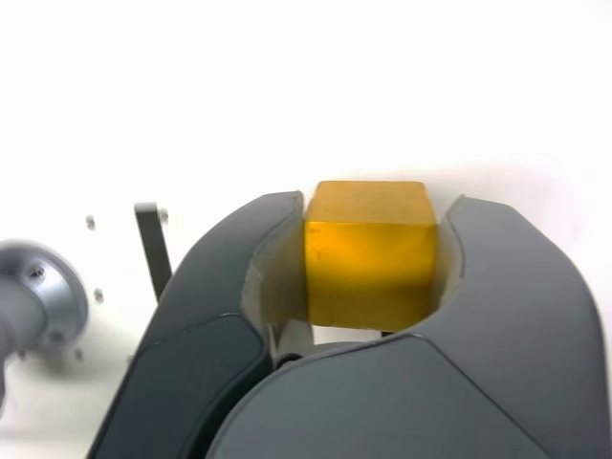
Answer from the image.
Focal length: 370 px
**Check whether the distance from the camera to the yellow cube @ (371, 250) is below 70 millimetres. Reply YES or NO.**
NO

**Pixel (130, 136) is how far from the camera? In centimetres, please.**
approximately 28.1 centimetres

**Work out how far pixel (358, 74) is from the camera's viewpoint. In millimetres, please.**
approximately 256 millimetres

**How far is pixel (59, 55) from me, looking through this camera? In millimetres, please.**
approximately 268 millimetres

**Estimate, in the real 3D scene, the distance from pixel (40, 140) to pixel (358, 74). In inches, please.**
approximately 9.7 inches

